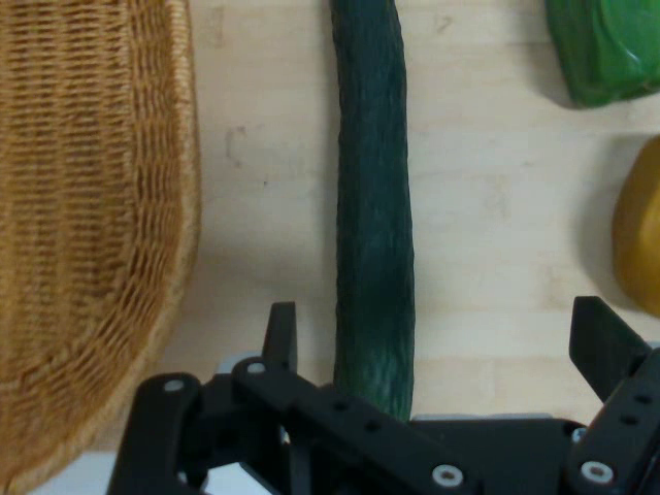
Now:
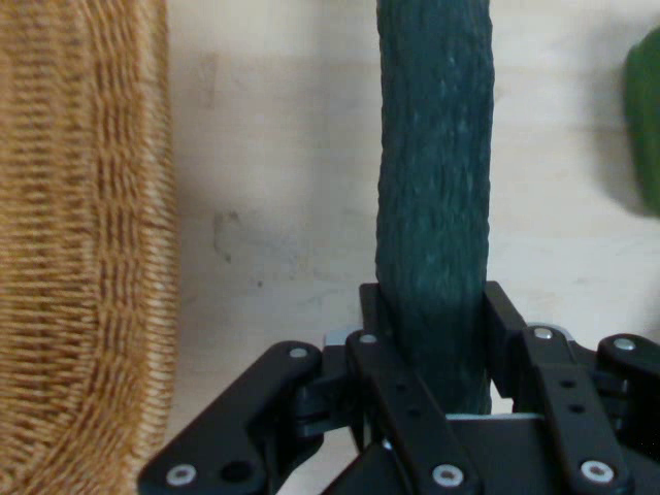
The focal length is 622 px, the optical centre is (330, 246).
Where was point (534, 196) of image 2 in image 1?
[482, 100]
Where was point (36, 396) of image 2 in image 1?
[89, 279]
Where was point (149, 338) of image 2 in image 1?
[179, 182]
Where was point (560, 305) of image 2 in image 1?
[511, 186]
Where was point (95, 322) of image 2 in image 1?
[135, 217]
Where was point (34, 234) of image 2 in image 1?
[85, 151]
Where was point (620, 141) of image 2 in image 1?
[548, 52]
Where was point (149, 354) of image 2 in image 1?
[180, 193]
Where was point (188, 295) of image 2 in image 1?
[208, 196]
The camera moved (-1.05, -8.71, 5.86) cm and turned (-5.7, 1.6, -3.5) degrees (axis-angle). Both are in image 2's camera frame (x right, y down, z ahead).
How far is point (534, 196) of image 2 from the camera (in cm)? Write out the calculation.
Match in image 1: (482, 100)
Lens distortion: small
With the camera's turn undone = (482, 100) rotated by (5.7, -1.6, 3.5) degrees = (478, 44)
Parallax in y = 44 − 196 = -152 px
Pixels from centre = 44 − 246 = -202 px
Depth = (focal length × move down − pixels from centre × move ahead) / parallax = (622 × (-8.71) − (-202) × 5.86) / (-152) = (-5417.62 − (-1183.72)) / (-152) = -4233.9 / (-152) = 27.9 cm
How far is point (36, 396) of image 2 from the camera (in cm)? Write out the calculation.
Match in image 1: (89, 279)
Lens distortion: small
With the camera's turn undone = (89, 279) rotated by (5.7, -1.6, 3.5) degrees = (69, 202)
Parallax in y = 202 − 396 = -194 px
Pixels from centre = 202 − 246 = -44 px
Depth = (focal length × move down − pixels from centre × move ahead) / parallax = (622 × (-8.71) − (-44) × 5.86) / (-194) = (-5417.62 − (-257.84)) / (-194) = -5159.78 / (-194) = 26.6 cm
